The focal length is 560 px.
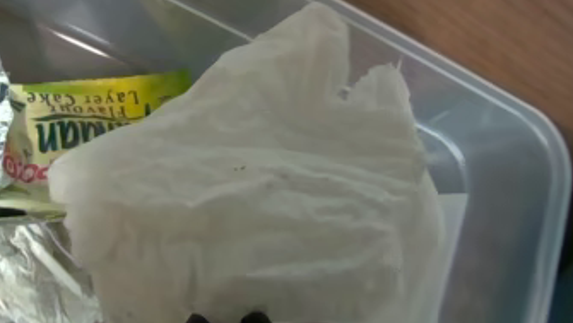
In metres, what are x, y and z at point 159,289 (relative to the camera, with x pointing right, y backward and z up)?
(-0.023, -0.097, -0.023)

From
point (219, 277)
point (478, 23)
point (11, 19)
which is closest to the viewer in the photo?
point (219, 277)

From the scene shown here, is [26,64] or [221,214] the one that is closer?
[221,214]

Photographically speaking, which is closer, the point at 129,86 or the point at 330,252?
the point at 330,252

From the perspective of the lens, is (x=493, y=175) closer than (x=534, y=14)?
Yes

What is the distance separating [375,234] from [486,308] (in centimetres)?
8.8

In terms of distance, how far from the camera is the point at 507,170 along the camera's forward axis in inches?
7.07

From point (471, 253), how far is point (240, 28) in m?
0.102

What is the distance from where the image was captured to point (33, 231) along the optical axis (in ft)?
0.523

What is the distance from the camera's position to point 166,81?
0.196m

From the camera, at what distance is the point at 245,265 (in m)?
0.096

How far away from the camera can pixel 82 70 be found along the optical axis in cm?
21.2

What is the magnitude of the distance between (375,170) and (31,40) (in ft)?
0.528

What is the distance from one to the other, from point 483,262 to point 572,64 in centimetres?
18.6

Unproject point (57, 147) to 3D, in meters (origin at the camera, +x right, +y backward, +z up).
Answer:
(-0.072, -0.167, 0.004)

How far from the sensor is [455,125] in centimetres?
18.2

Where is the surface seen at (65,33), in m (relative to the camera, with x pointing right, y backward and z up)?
(-0.087, -0.210, 0.051)

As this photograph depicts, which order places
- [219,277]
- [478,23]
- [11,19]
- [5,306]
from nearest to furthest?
1. [219,277]
2. [5,306]
3. [11,19]
4. [478,23]

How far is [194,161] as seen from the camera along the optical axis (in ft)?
0.325

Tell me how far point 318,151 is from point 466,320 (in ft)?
0.329

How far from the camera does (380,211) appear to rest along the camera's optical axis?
10.2 centimetres

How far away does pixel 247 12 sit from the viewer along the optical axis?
0.158 m

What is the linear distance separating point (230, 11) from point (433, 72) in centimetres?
6.0
